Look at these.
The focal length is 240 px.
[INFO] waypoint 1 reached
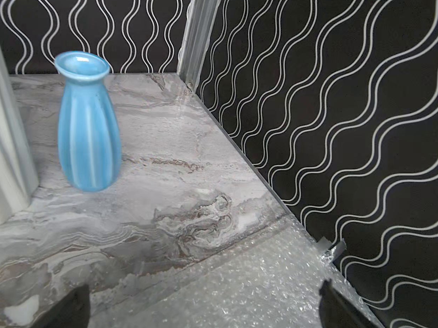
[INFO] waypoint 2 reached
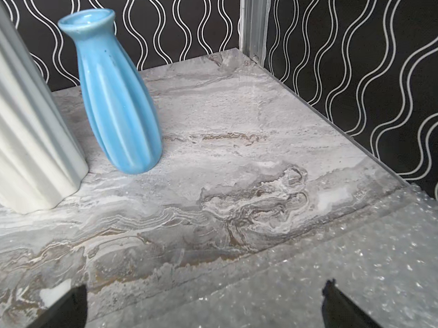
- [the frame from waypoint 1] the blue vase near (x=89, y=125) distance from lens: 20 cm
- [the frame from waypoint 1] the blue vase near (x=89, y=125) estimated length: 13 cm
